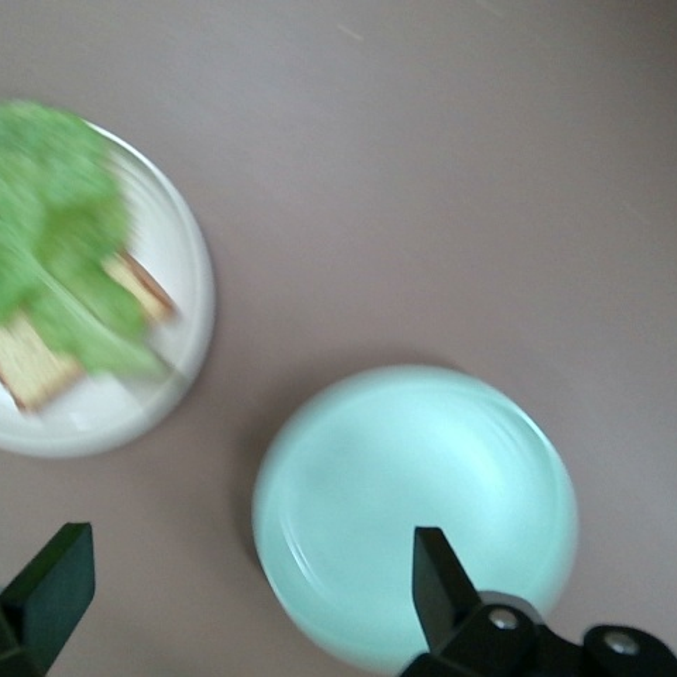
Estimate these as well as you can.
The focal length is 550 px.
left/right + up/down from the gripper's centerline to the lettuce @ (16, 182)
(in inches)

5.4 in to the left / 5.1 in up.

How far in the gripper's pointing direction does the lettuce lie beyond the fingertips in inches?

About 5.7 in.

